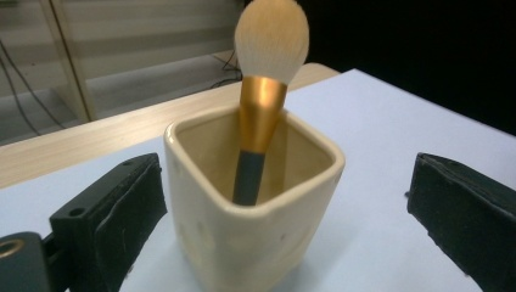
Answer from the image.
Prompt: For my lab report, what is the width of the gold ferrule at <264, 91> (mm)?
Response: 24 millimeters.

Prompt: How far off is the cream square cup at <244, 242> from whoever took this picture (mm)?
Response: 119 millimeters.

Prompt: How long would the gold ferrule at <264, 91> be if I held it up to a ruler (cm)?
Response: 4.5 centimeters.

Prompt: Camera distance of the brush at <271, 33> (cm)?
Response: 14.9 centimeters.

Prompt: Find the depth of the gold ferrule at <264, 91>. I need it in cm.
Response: 15.9 centimeters.

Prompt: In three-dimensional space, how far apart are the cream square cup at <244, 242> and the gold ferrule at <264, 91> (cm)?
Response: 8.7 centimeters.

